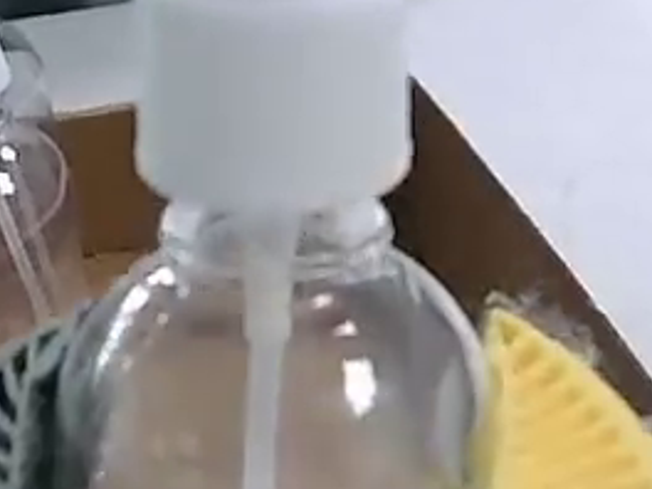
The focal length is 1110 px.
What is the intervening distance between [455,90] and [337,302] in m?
0.333

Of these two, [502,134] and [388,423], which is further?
[502,134]

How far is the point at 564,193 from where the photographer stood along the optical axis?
1.225 feet

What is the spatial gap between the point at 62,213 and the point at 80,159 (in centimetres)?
8.6

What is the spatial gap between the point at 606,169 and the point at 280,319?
305mm

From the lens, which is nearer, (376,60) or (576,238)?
(376,60)

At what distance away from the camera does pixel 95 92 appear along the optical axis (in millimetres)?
421

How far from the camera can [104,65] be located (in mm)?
438

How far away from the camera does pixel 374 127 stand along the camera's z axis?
3.59 inches

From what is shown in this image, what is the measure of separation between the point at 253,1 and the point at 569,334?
0.673ft

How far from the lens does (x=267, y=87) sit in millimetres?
85

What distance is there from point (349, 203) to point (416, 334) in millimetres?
16

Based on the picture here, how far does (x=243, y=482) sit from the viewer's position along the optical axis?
3.87 inches

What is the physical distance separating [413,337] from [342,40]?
0.105 feet

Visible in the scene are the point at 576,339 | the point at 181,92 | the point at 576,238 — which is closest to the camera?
the point at 181,92

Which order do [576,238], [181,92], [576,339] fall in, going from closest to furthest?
[181,92], [576,339], [576,238]

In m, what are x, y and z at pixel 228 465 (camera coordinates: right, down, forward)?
(-0.008, 0.019, 0.098)

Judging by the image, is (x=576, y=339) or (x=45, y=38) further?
(x=45, y=38)

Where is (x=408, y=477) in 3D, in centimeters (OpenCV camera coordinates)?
(0.7, 2.0, 10.1)

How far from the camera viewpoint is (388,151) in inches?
3.71

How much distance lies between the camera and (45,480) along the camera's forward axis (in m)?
0.102

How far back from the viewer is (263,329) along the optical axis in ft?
0.321

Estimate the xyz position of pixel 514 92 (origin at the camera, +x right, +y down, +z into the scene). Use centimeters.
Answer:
(7.1, -5.7, 42.2)
